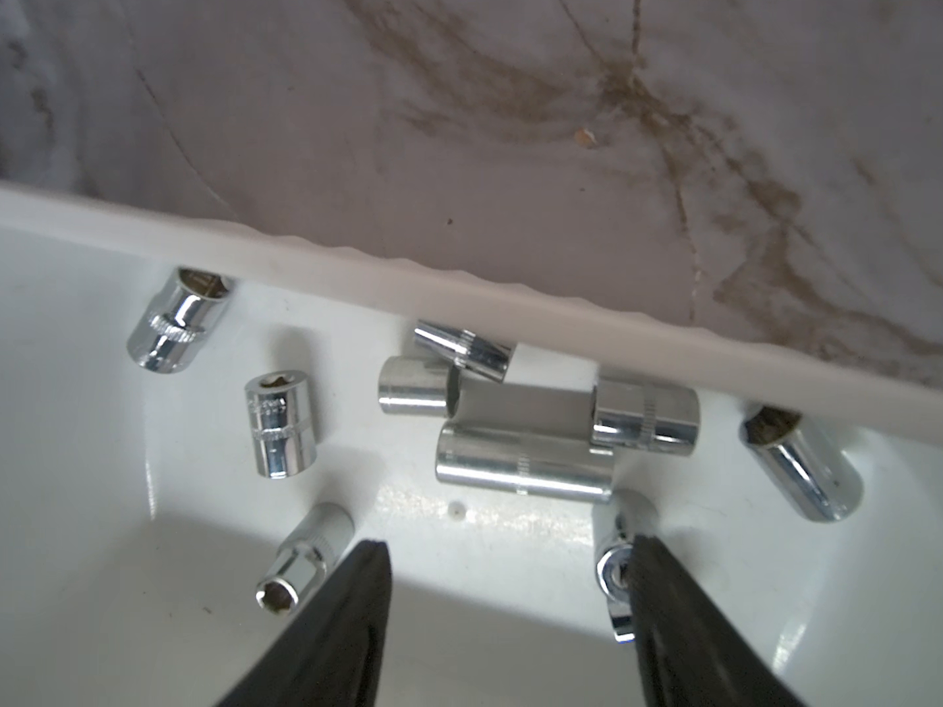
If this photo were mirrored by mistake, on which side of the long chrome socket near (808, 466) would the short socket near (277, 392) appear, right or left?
right
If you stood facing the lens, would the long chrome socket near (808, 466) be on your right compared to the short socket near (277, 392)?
no
